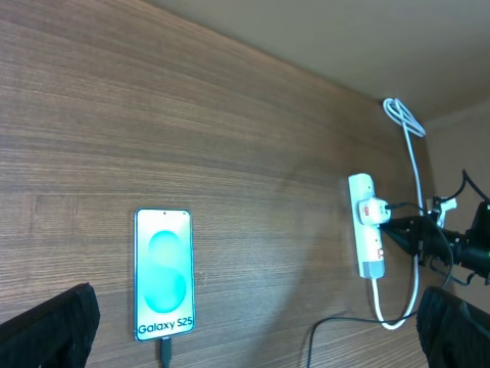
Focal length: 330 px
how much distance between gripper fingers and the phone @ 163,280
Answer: 318mm.
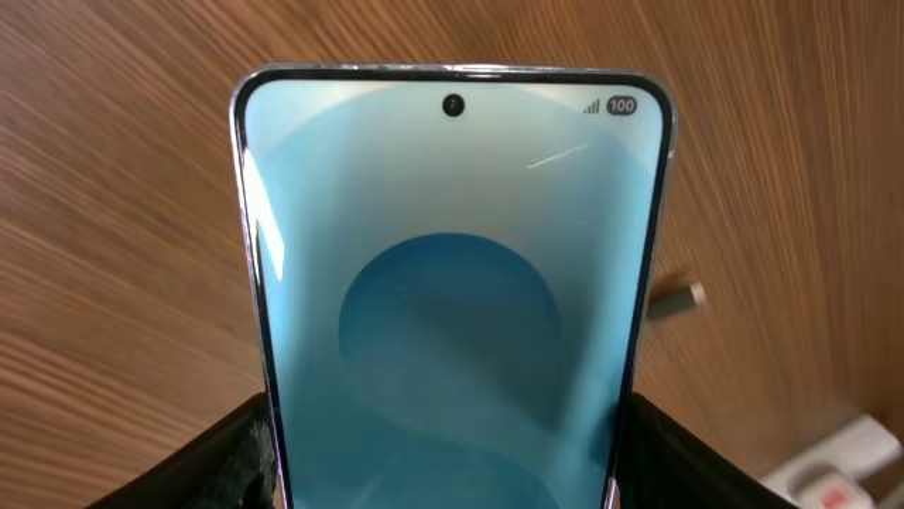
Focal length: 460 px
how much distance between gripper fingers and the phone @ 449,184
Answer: 50mm.
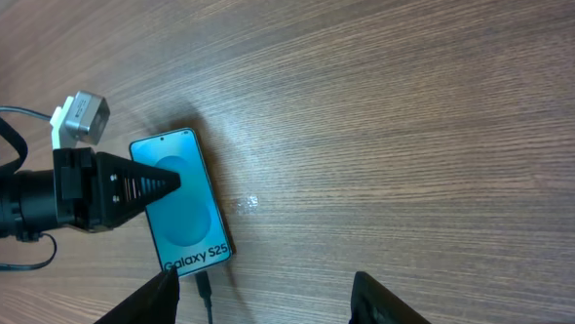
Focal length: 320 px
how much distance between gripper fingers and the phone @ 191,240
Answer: 231mm.
